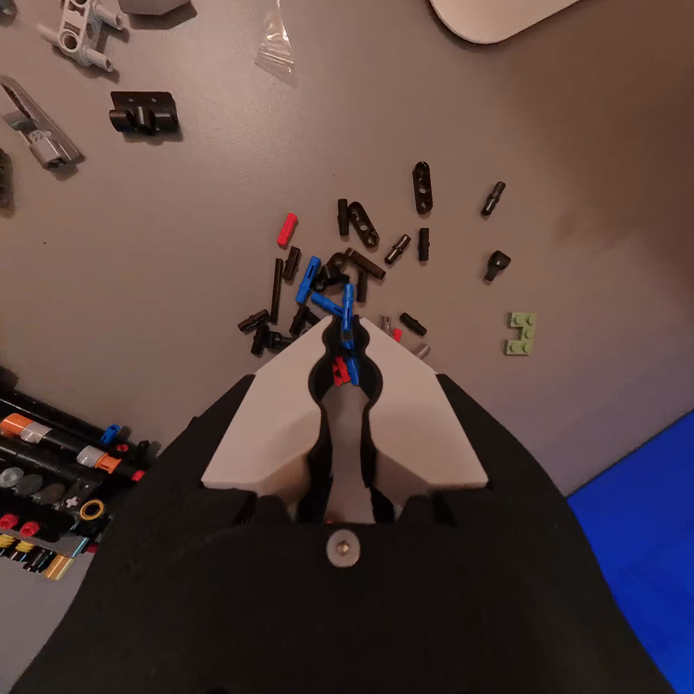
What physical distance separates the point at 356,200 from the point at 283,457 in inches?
5.02

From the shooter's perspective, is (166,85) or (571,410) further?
(571,410)

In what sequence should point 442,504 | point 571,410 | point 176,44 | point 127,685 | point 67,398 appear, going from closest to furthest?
point 127,685
point 442,504
point 176,44
point 67,398
point 571,410

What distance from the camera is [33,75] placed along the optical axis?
119mm

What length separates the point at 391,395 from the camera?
86 mm

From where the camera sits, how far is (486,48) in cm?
14.0

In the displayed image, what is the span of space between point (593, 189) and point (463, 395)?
0.529ft

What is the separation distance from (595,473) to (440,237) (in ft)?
0.638

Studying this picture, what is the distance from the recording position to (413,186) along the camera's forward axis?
148 millimetres

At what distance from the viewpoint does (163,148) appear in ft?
0.428

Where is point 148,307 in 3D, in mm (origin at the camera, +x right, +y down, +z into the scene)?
(-97, -20, 142)

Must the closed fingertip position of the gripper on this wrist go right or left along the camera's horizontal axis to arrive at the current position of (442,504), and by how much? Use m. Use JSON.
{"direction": "right", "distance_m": 0.019}

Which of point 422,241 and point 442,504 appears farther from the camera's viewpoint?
point 422,241

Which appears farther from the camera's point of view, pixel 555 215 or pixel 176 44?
pixel 555 215

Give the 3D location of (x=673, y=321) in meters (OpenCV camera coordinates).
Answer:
(0.207, -0.016, 0.184)

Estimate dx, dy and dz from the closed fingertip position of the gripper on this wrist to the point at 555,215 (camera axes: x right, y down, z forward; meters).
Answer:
(0.114, -0.058, 0.008)

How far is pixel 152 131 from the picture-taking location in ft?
0.413

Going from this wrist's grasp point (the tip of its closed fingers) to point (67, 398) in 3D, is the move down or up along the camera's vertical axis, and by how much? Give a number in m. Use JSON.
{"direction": "down", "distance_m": 0.041}

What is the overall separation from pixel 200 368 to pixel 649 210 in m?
0.266

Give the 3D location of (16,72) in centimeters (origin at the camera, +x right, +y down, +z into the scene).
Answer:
(-13.4, -11.1, 11.8)

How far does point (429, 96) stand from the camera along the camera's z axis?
0.141 metres

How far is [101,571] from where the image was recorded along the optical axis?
0.163 feet

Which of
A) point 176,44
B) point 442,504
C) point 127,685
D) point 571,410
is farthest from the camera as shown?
point 571,410

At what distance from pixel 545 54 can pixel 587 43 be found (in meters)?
0.023

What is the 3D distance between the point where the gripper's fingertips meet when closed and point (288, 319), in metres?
0.031

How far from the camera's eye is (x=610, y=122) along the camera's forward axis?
0.508 feet

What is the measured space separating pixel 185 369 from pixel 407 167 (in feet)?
0.501
